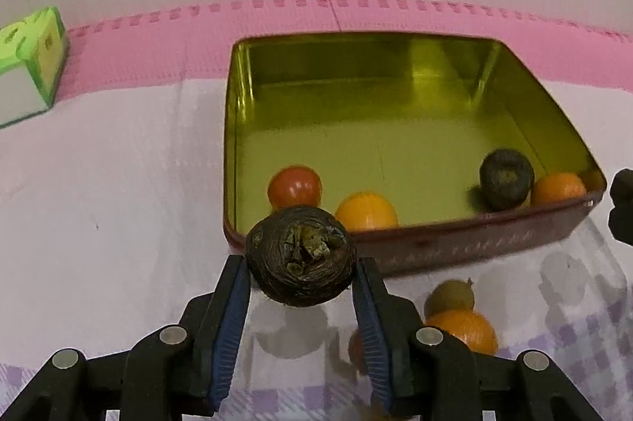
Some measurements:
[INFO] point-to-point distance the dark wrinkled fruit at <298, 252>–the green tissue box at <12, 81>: 31.9 centimetres
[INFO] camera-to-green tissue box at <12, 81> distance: 25.3 centimetres
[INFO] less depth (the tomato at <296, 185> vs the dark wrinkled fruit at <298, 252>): the dark wrinkled fruit
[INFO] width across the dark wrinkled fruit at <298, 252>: 3.3 centimetres
